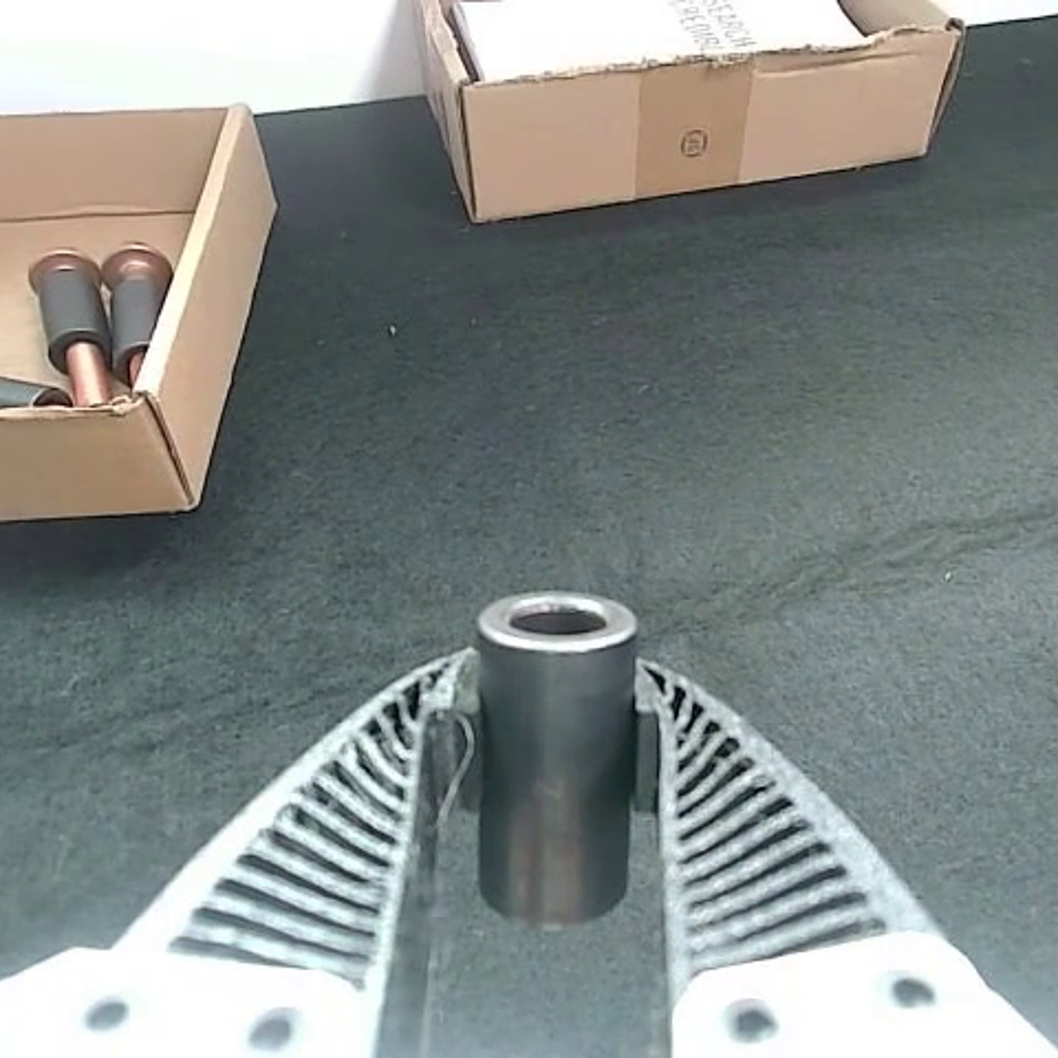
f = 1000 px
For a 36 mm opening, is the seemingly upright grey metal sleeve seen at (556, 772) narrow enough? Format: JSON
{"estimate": true}
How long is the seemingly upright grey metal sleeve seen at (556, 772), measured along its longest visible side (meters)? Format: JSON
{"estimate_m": 0.040}
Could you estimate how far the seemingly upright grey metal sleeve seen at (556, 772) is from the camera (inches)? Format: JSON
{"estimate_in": 4.6}
